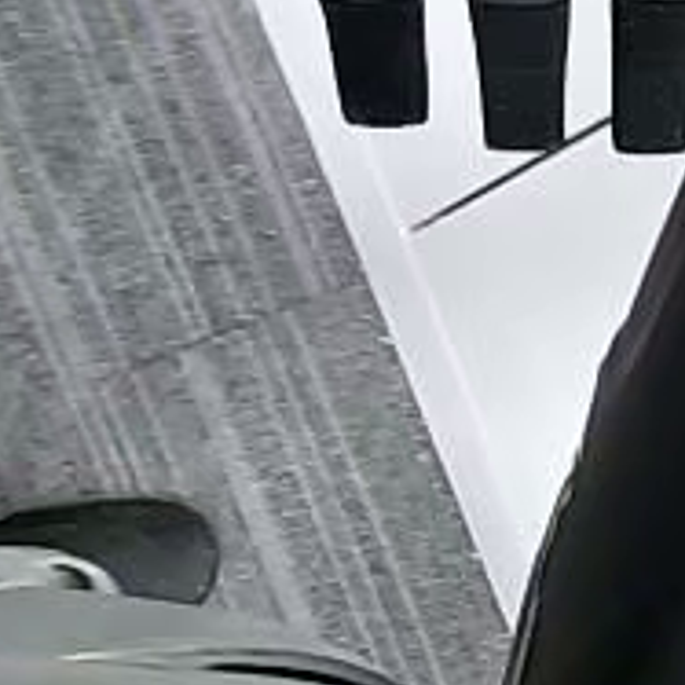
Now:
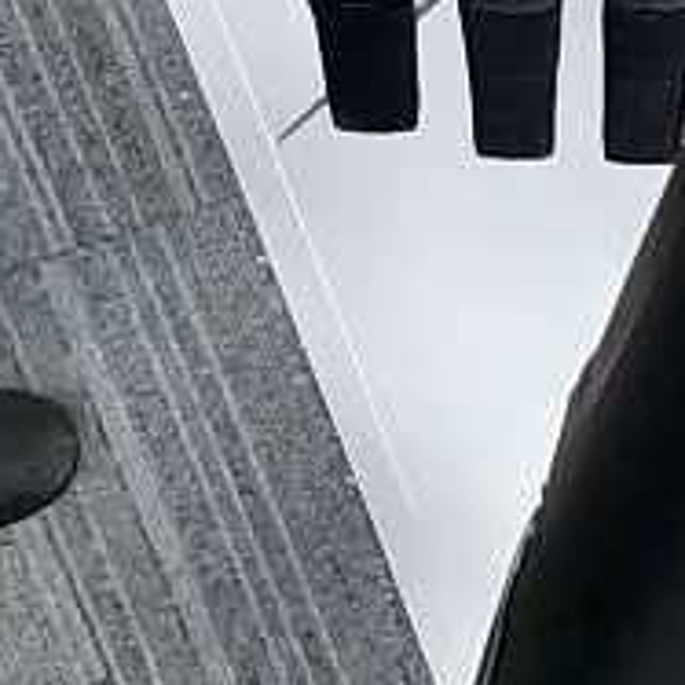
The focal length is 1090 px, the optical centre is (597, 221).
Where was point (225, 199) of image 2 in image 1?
[350, 282]
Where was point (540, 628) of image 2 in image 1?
on the gripper
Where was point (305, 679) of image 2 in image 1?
out of view
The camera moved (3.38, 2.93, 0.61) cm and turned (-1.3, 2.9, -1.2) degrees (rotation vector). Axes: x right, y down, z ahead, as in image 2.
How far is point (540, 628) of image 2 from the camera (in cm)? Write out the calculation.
In image 1: it moves with the camera, so can't triangulate
Depth ≈ 6.2 cm
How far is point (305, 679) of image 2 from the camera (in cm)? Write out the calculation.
In image 1: out of view, so can't triangulate
Depth ≈ 59.2 cm
